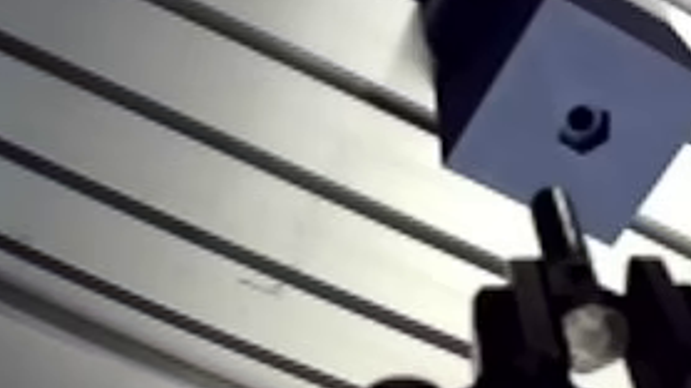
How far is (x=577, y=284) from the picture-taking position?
171 mm

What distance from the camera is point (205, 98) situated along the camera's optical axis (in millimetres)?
407

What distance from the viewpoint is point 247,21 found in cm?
38.9

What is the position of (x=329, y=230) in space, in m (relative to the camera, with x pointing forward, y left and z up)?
(0.436, 0.007, -0.016)

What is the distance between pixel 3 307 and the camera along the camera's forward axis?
45.3cm

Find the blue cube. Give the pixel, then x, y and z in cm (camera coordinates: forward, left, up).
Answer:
(575, 98), at (32.3, -7.9, 3.3)

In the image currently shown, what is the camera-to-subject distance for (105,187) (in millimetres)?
436

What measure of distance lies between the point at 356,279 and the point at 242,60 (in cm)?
11.8

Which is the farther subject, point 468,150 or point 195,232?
point 195,232

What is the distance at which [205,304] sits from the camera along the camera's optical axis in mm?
457

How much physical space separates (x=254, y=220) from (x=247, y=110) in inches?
2.12

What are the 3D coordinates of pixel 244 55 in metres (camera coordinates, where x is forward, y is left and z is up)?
(0.397, 0.042, 0.058)

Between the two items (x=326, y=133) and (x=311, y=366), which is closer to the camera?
(x=326, y=133)

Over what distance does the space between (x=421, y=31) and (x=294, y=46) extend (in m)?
0.055

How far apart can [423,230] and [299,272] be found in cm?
6.3

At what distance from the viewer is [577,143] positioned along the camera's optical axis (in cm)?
33.5

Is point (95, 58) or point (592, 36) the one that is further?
point (95, 58)

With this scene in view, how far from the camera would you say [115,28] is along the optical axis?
0.393 metres
